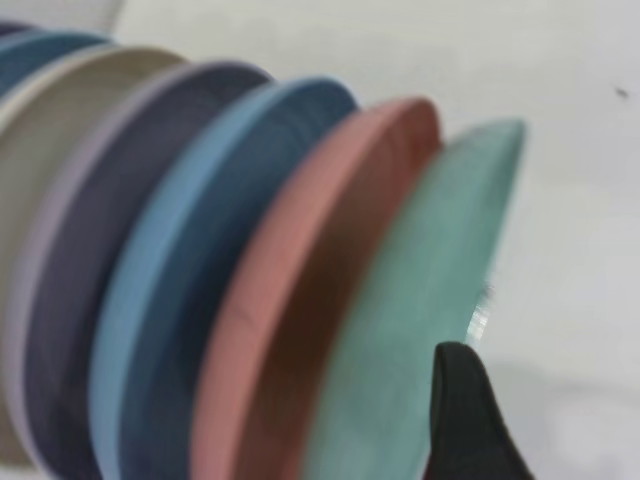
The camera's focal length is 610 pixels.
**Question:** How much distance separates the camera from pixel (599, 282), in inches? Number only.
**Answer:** 13.5

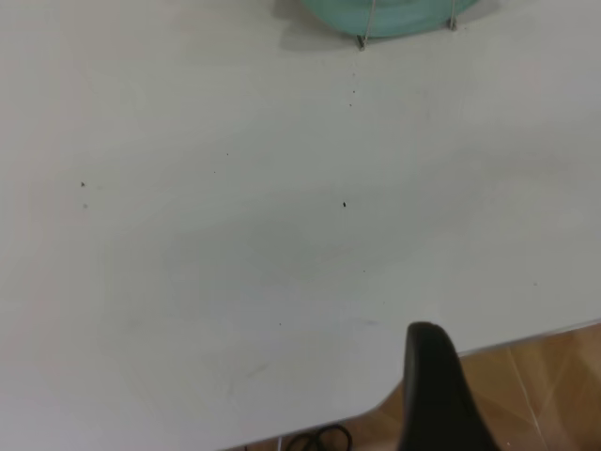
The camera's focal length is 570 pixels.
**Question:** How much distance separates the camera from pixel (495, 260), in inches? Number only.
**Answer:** 17.0

